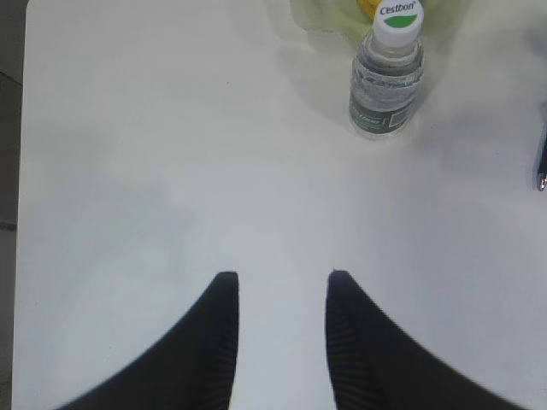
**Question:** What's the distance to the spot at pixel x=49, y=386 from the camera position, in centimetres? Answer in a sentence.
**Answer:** That's 44.3 centimeters.

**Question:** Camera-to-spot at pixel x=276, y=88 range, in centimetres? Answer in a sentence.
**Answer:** It's roughly 47.8 centimeters from the lens.

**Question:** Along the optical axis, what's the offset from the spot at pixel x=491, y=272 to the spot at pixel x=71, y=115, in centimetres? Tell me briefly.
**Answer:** Estimated 11.9 centimeters.

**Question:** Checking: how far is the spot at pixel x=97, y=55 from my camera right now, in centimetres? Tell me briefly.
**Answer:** 53.0 centimeters from the camera.

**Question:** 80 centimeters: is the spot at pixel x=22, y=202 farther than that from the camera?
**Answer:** No.

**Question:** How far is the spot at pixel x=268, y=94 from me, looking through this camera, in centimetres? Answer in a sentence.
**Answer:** Its depth is about 47.8 centimeters.

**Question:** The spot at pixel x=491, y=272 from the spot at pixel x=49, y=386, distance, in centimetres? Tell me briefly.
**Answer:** Around 45.8 centimeters, point to point.

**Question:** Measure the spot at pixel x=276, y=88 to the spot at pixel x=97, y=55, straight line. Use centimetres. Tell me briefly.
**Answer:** Somewhere around 23.6 centimeters.

